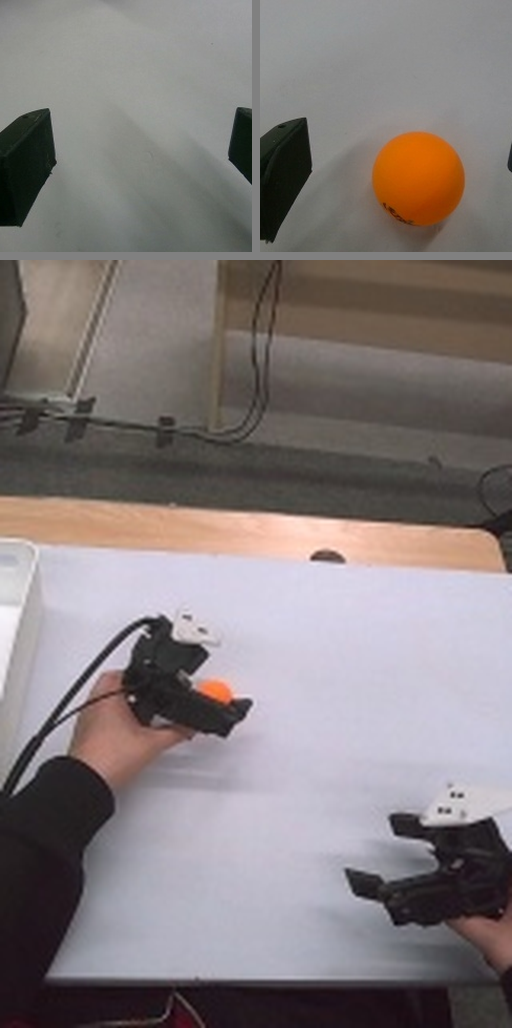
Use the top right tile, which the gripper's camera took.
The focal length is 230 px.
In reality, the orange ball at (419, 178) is 4 centimetres wide.
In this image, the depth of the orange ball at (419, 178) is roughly 9 centimetres.
